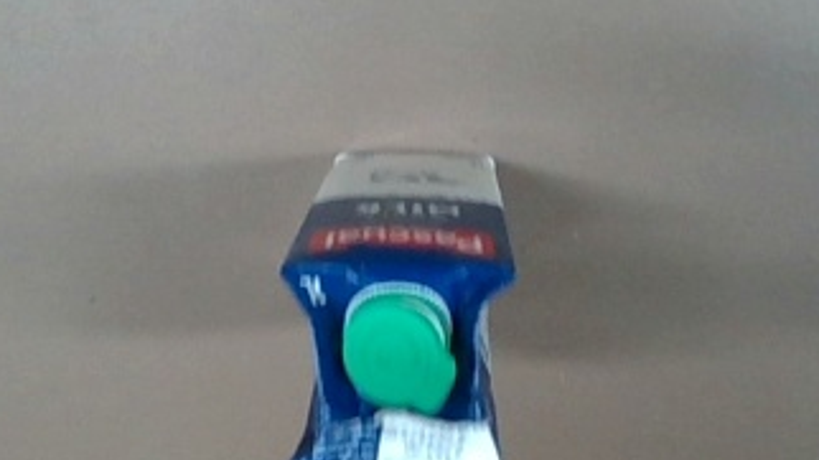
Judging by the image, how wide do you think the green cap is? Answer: 3.1 centimetres
